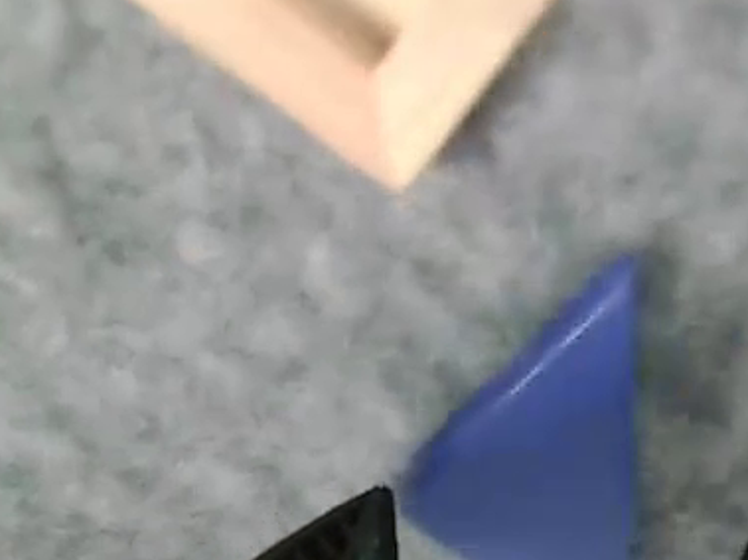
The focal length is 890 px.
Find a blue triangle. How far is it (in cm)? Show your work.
Location: (557, 470)
Edge pixels: (411, 459), (636, 461)
Size in the image = √((636 − 411)² + (461 − 459)²) = 225 px
True size ≈ 3.3 cm
Distance = focal length × true size / size in the image = 890 × 3.3 / 225 = 13.1 cm
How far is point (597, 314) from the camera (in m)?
0.110
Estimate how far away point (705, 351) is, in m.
0.119
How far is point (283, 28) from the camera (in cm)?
9.5
